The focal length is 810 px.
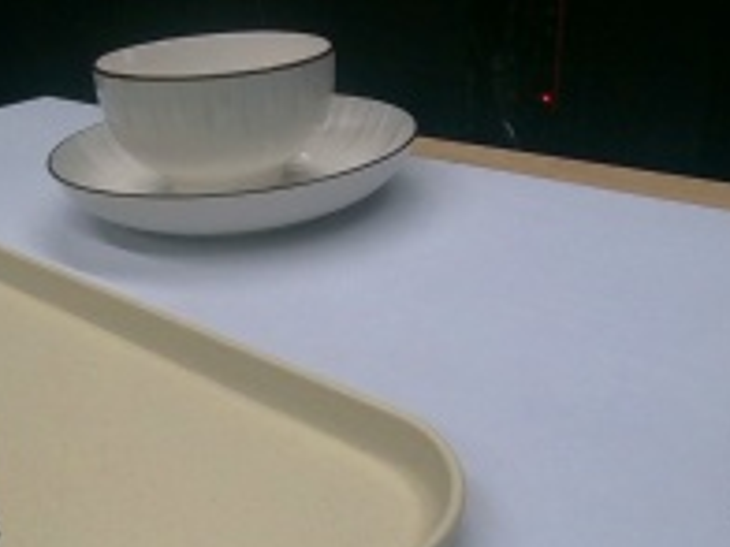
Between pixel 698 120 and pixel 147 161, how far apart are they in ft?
3.91

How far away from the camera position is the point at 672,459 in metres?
0.21

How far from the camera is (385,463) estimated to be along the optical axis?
205 mm

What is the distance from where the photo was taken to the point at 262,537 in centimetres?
18.4

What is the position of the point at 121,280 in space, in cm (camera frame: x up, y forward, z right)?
(-0.3, 32.0, -9.9)

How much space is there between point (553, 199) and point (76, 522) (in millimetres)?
273

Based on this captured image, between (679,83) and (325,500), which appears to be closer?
(325,500)

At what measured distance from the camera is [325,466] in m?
0.21

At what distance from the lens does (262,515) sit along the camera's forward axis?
191 millimetres

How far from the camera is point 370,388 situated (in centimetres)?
24.4

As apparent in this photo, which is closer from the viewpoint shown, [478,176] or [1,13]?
[478,176]

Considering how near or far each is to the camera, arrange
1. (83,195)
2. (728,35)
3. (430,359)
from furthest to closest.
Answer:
(728,35) > (83,195) > (430,359)

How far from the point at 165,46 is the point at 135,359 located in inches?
8.54

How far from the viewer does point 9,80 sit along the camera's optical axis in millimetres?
818

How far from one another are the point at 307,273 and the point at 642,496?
16.2cm

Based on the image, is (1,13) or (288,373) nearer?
(288,373)

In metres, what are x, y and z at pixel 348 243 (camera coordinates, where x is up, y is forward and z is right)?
(0.012, 0.347, -0.008)

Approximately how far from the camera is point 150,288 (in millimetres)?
315

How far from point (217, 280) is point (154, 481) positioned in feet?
0.42

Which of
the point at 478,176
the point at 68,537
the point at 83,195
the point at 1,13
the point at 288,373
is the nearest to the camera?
the point at 68,537

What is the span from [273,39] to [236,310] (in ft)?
0.62

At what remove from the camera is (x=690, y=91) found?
133.1 cm

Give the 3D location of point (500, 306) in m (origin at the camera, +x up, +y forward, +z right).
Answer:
(-0.012, 0.292, 0.047)
